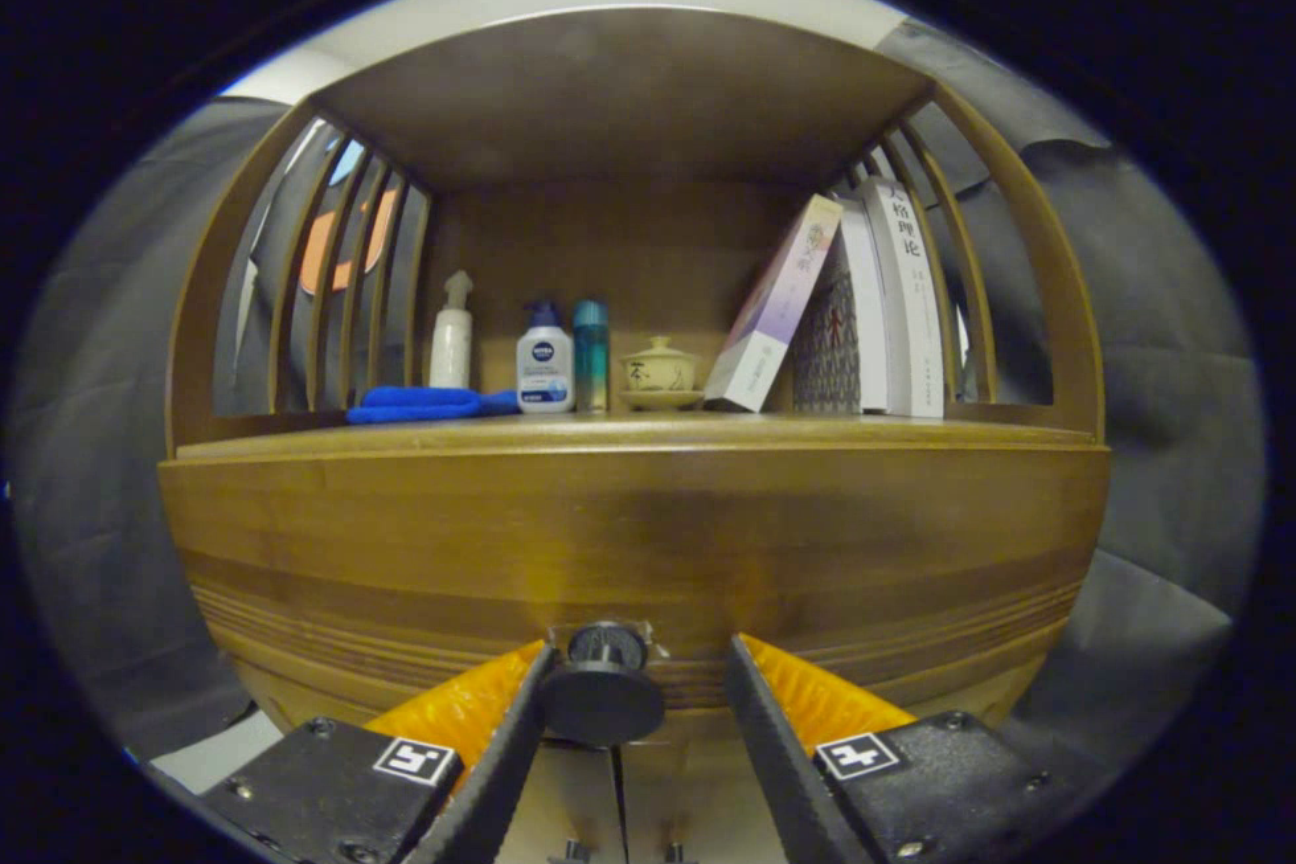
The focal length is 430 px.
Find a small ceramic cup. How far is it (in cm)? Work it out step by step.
Pixel: (656, 367)
Edge pixels: (622, 364), (696, 361)
Apparent span = sqrt((696 - 622)^2 + (364 - 361)^2) = 74 px
True span: about 7.1 cm
Depth = focal length * true span / apparent span = 430 * 7.1 / 74 = 41.3 cm
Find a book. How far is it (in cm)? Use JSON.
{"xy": [767, 320], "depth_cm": 28.3}
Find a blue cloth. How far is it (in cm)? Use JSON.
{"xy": [397, 404], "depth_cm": 32.7}
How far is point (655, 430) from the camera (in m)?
0.132
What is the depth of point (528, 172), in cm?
38.5
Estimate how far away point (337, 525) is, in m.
0.132
